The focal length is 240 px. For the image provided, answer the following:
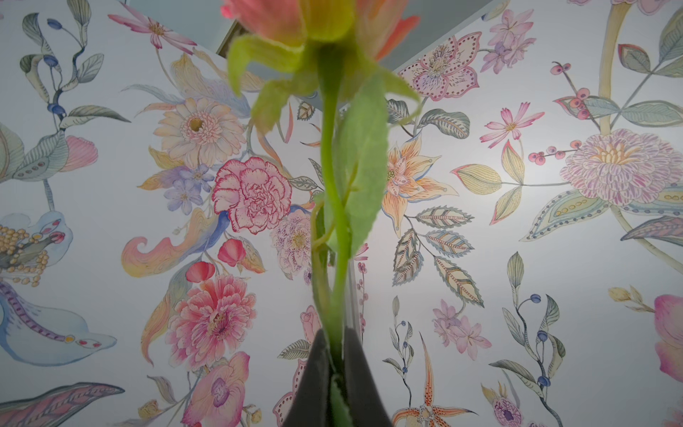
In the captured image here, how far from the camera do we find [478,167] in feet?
1.39

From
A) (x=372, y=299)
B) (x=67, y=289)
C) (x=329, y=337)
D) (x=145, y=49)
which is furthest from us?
(x=372, y=299)

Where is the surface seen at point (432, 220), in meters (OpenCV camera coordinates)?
(0.186, 0.021, 0.472)

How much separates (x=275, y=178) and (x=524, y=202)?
453mm

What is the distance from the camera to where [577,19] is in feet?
1.16

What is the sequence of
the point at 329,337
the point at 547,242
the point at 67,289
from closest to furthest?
the point at 329,337 < the point at 67,289 < the point at 547,242

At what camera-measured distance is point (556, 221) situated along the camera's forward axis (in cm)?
34.6

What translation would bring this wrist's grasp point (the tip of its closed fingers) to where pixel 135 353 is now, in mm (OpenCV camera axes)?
(-264, 126, 215)

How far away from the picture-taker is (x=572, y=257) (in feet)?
1.09

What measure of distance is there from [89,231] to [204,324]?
0.19 m

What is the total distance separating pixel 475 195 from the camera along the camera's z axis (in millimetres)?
424

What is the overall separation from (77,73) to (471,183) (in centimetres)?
61.6

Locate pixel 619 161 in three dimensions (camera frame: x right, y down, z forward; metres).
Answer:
(0.365, -0.057, 0.310)

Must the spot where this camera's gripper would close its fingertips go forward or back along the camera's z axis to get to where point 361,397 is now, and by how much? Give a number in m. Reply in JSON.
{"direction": "back", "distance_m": 0.033}

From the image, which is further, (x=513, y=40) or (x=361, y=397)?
(x=513, y=40)

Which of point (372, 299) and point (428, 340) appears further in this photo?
point (372, 299)

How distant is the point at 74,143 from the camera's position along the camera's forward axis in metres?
0.31

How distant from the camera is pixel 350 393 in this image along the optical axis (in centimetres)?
6.4

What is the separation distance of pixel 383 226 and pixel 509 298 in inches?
10.13

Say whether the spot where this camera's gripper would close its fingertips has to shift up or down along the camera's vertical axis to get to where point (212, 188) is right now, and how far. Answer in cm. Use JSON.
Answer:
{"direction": "up", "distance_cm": 8.3}

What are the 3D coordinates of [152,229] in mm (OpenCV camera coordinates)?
(-271, 29, 349)

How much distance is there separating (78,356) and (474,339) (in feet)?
1.80

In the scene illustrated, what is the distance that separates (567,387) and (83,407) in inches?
23.70

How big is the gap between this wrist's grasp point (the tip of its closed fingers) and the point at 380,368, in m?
0.51

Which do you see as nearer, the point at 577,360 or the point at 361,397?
the point at 361,397

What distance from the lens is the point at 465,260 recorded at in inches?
16.72

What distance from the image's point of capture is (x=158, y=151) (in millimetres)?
373
